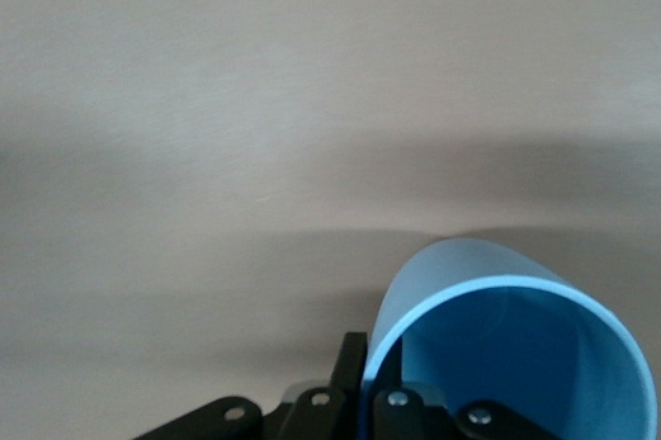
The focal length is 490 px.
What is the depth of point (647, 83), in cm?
22.6
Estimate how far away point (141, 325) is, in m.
0.233
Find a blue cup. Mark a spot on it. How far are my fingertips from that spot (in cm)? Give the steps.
Where the fingertips would meet: pixel (371, 381), depth ~ 16.4 cm
Blue cup: pixel (490, 326), depth ~ 22.6 cm
Forward = object depth - fingertip depth = 22.6 - 16.4 = 6.2 cm
Right of the fingertips ~ 5.1 cm
Down from the fingertips ~ -0.2 cm
Distance = sqrt(forward**2 + right**2 + down**2) = sqrt(6.2**2 + 5.1**2 + (-0.2)**2) = 8.0 cm
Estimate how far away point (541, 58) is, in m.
0.224
